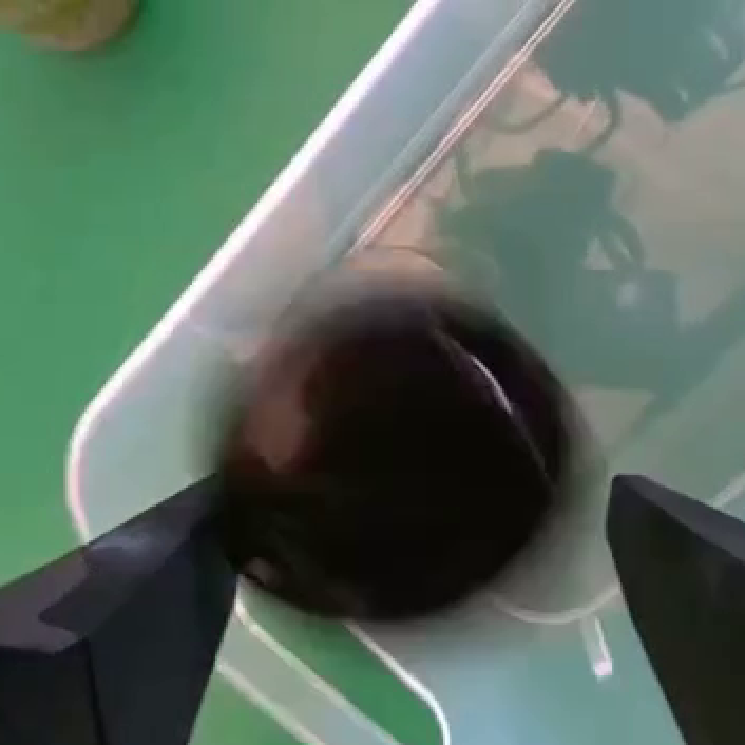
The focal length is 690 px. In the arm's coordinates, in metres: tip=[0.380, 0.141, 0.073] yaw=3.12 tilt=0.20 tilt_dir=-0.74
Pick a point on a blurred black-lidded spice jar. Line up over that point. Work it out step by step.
Blurred black-lidded spice jar: at (391, 456)
Going straight down, the gripper lands at: (428, 506)
Error right in the image: about -0.003 m
Error up in the image: about 0.015 m
Image right, in the arm's axes = (cos(yaw), sin(yaw)) = (cos(3.12), sin(3.12)) = (-1.000, 0.022)
Image up, in the arm's axes = (-sin(yaw), cos(yaw)) = (-0.022, -1.000)
Move = error right * image right + error up * image up = -0.003 * (-1.000, 0.022) + 0.015 * (-0.022, -1.000) = (0.003, -0.015) m
New position = tip + move = (0.380, 0.141) + (0.003, -0.015) = (0.383, 0.126) m
Length of the move = sqrt(0.003^2 + (-0.015)^2) = 0.015 m
Lined up already (within 0.02 m)? 0.015 < 0.02, so yes
